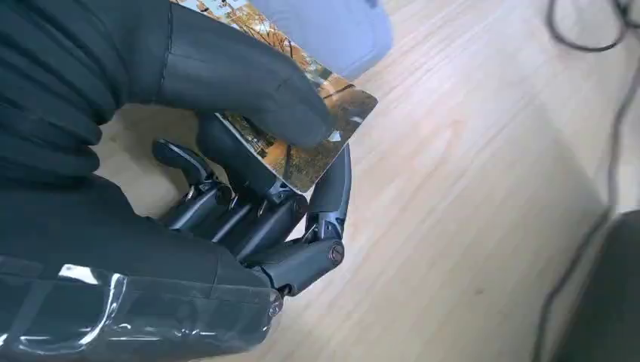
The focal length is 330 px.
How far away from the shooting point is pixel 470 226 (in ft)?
0.795

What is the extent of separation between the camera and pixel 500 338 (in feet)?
0.821

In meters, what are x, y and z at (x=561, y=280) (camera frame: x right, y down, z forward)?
(0.220, 0.088, 0.296)

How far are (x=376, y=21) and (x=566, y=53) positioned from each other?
0.274 meters

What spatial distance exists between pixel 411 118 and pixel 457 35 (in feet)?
0.298

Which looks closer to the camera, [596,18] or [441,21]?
[441,21]

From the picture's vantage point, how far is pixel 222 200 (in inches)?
5.75

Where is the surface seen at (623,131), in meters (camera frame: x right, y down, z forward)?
(0.358, -0.062, 0.382)

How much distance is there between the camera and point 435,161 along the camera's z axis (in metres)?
0.230

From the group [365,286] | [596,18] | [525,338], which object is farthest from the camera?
[596,18]

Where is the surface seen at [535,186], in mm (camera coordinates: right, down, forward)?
(190, 2, 287)

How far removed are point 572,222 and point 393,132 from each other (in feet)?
0.756

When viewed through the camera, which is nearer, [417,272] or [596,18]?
[417,272]

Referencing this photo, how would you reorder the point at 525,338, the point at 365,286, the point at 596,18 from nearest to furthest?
1. the point at 365,286
2. the point at 525,338
3. the point at 596,18

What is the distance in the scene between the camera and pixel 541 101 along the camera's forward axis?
303 millimetres

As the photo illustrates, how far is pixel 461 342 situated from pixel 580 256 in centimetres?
17.6

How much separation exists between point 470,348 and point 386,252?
10.7 cm

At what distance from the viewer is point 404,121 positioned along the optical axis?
22.0 centimetres

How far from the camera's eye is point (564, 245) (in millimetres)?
303

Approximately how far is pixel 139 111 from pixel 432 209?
185mm

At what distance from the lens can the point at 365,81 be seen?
208mm

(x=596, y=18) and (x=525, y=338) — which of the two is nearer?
(x=525, y=338)

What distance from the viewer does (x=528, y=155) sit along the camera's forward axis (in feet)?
0.937
